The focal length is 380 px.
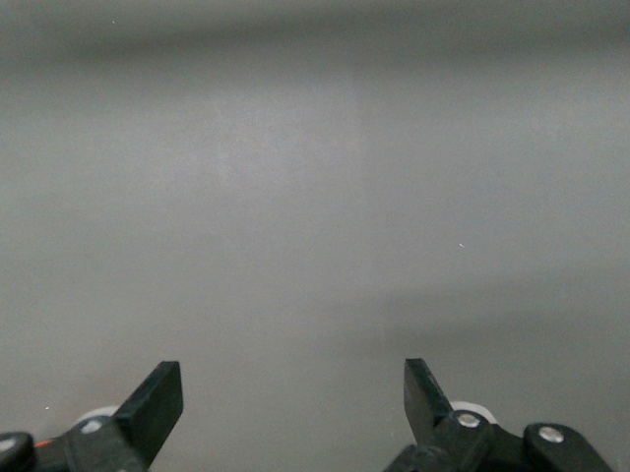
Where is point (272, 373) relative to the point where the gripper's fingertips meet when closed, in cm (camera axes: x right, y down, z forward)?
(-6.3, 15.2, 44.8)

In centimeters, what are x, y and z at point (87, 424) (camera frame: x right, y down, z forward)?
(-6.7, 5.4, 11.0)

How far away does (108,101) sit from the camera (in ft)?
1.91

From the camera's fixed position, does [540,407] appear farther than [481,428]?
Yes

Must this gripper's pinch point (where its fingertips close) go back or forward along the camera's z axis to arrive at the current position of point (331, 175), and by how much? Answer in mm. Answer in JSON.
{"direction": "forward", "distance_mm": 417}

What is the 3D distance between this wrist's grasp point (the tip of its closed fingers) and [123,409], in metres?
0.07

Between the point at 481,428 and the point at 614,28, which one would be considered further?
the point at 614,28

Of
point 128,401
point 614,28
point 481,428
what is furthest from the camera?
point 614,28

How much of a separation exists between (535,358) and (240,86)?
62.4 centimetres

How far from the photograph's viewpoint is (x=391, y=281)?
1.947ft

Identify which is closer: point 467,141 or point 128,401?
point 128,401

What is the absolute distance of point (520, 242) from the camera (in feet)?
1.91

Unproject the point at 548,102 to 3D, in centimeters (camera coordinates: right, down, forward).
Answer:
(34.3, -20.5, 56.3)

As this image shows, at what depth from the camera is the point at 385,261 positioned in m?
0.59

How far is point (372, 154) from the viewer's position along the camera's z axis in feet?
1.89

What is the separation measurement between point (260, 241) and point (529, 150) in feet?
1.41

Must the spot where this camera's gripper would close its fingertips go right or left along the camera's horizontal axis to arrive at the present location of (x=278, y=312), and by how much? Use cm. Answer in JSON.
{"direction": "left", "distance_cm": 5.3}

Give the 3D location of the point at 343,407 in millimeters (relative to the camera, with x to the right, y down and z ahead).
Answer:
(40, 270, 614)

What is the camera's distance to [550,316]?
59.1cm

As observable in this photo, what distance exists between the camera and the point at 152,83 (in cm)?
57.6

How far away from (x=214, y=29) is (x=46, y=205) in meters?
0.38

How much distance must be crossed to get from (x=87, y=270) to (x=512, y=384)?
70.2 centimetres

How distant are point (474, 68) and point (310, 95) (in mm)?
247

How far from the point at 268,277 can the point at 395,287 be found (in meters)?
0.20

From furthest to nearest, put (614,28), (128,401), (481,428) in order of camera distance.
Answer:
(614,28) → (128,401) → (481,428)

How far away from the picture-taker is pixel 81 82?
579mm

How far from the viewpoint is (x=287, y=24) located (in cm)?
56.3
